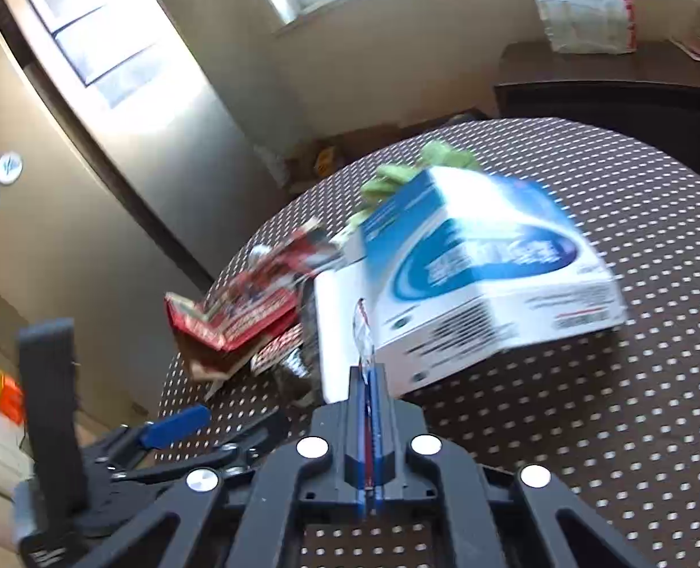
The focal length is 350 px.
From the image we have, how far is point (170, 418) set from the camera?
0.213 meters

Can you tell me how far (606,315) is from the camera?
0.152 meters

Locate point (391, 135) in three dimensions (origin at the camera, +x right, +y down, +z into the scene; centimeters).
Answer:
(16.6, -61.0, 134.7)

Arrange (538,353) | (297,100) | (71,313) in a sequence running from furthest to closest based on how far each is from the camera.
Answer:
(297,100), (71,313), (538,353)

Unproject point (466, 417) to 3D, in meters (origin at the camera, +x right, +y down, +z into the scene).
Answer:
(0.069, 0.080, 0.193)

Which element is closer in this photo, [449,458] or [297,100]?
[449,458]

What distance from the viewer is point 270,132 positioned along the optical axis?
162.2cm

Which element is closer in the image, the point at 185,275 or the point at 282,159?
the point at 185,275

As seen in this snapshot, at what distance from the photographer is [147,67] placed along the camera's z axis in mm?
820

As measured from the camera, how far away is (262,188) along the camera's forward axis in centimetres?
128.0

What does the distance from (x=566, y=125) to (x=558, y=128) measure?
1.4 cm

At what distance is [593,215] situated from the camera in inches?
9.42

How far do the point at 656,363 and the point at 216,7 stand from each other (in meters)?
1.772

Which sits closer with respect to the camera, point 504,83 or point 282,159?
point 504,83

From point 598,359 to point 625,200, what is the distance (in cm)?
16.0

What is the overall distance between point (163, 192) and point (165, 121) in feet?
0.761

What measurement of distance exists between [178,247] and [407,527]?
1.062m

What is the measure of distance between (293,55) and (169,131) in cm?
65.0

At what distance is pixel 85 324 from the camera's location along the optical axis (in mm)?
782

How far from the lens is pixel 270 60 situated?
1.288 meters

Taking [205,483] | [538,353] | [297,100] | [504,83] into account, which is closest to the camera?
[205,483]

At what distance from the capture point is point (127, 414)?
156.5 cm

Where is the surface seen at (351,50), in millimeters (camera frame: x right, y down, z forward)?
(-1, -897, 1136)
